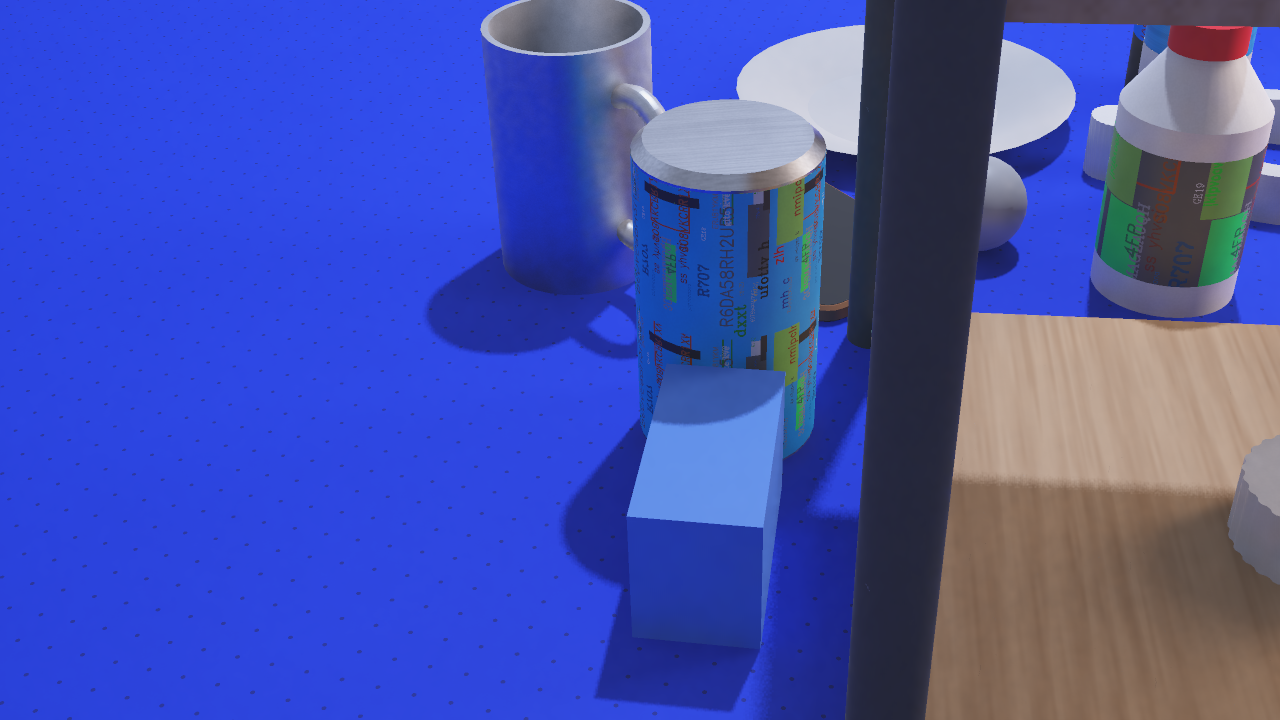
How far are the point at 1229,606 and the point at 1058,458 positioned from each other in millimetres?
83

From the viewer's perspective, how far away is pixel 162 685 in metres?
0.455

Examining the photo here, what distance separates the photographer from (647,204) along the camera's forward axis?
483mm

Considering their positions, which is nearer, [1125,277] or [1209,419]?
[1209,419]

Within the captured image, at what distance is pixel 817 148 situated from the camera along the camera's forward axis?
18.97 inches

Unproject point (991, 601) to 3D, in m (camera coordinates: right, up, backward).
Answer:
(0.110, -0.075, -0.455)

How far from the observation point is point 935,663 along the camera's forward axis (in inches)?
17.08

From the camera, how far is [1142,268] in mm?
604

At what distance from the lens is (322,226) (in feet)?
2.297

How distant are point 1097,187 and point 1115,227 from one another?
0.108 metres

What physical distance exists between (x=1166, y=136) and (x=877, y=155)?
0.119m

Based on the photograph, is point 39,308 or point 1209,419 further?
point 39,308

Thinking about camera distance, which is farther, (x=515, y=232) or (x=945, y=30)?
(x=515, y=232)

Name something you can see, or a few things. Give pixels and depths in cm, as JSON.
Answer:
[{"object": "mug", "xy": [567, 137], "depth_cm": 59.8}, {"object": "block", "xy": [707, 507], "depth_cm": 44.0}]

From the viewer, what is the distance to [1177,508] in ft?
1.603

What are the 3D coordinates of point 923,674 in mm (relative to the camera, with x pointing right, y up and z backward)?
(67, -74, -344)

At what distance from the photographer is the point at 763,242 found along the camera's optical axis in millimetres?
476

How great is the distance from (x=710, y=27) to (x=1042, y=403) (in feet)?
1.421
